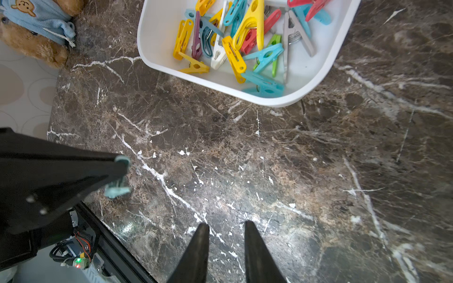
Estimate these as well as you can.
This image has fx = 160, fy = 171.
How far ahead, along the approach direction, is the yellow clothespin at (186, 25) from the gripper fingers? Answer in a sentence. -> The forward offset of the yellow clothespin at (186, 25) from the gripper's fingertips along the gripper's pointing direction is 22.6 centimetres.
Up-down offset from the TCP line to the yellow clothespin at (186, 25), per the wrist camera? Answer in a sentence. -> The up/down offset of the yellow clothespin at (186, 25) from the tool axis, in the tool frame, is 12.7 centimetres up.
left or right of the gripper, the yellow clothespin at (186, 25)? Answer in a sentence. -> Relative to my fingers, the yellow clothespin at (186, 25) is on my left.
